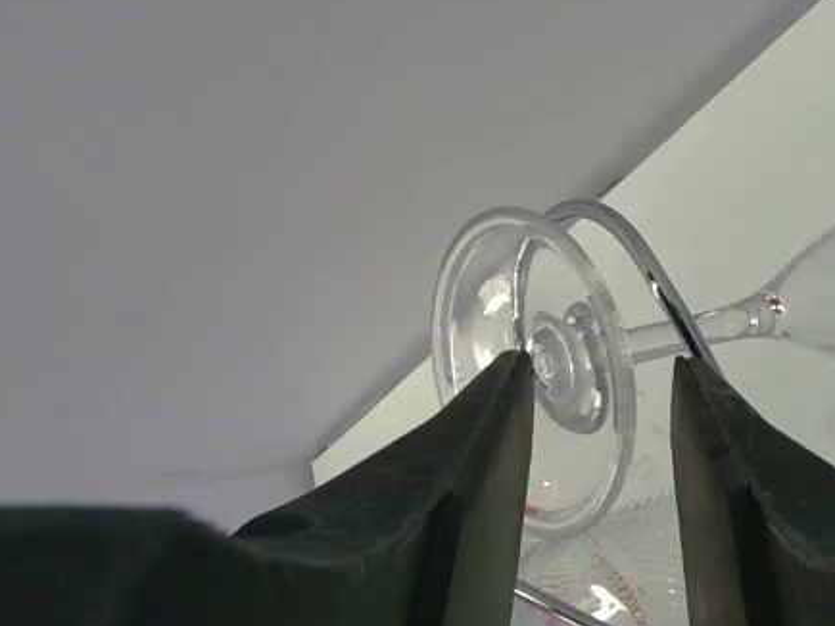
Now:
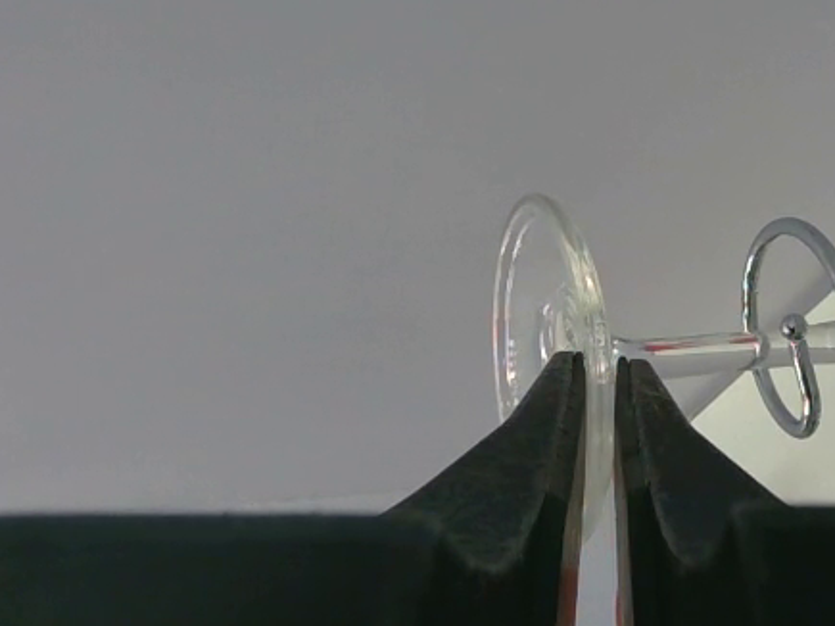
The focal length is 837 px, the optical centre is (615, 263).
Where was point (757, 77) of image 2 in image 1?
[473, 39]
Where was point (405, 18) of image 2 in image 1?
out of view
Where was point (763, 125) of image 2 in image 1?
[475, 90]
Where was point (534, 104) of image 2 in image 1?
[216, 49]
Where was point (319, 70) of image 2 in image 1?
out of view
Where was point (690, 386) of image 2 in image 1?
[382, 363]
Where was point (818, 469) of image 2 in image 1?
hidden
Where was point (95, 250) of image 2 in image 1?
out of view
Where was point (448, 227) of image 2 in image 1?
[97, 192]
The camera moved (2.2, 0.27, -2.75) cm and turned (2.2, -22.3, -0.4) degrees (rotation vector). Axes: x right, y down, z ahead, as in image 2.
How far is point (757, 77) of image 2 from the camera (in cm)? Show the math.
In image 1: (473, 39)
Lens distortion: small
With the camera's turn undone = (473, 39) rotated by (-2.2, 22.3, 0.4) degrees = (804, 71)
Disparity in x = 804 - 757 = 47 px
Pixels from centre = 804 - 615 = 189 px
Depth = (focal length × move right - pixels from centre × move ahead) / disparity = (837 × 2.2 - 189 × (-2.75)) / 47 = (1841.4 - (-519.75)) / 47 = 2361.15 / 47 = 50.2 cm
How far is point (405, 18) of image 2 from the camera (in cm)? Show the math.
In image 1: out of view, so can't triangulate
Estimated depth ≈ 42.8 cm
